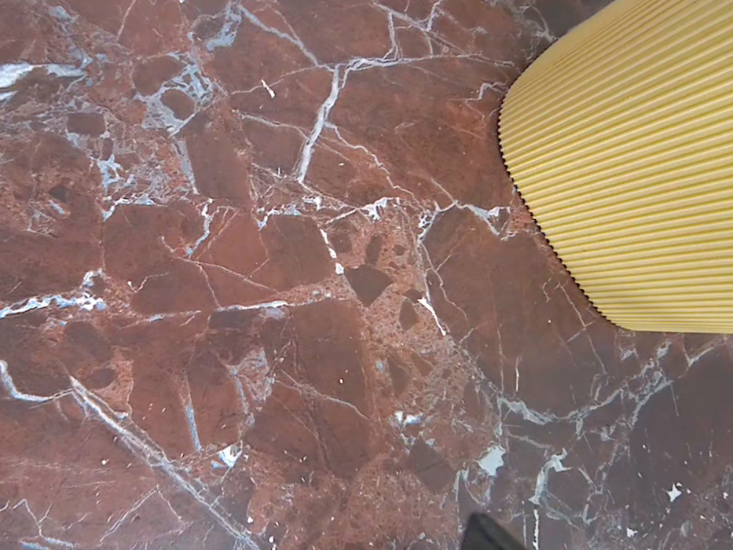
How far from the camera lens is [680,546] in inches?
17.59

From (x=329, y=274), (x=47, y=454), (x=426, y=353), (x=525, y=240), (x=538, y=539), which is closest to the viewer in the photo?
(x=47, y=454)

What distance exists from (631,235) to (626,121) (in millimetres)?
68

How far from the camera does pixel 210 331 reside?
0.920 feet

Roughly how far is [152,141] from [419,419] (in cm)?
22.2

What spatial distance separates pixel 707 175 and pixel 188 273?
0.270 meters

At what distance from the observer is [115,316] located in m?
0.253

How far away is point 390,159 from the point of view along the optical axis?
361 millimetres

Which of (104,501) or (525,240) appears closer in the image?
(104,501)

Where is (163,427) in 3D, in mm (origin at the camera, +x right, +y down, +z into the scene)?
(-104, 75, 261)

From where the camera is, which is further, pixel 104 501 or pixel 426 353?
pixel 426 353

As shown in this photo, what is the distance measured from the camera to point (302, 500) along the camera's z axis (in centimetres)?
29.8

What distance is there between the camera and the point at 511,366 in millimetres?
390

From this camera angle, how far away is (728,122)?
0.305 meters

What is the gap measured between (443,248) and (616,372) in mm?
158

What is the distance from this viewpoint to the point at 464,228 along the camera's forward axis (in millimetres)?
386

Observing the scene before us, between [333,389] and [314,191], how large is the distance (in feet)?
0.364

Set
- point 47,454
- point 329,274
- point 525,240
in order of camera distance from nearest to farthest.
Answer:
point 47,454, point 329,274, point 525,240

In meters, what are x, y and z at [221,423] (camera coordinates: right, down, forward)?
(-0.078, 0.075, 0.278)

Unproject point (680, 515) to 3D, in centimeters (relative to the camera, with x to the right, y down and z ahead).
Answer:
(20.6, 15.5, 45.2)

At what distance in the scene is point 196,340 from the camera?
0.904 feet

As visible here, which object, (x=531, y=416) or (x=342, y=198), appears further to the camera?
(x=531, y=416)

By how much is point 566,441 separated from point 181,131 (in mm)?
314
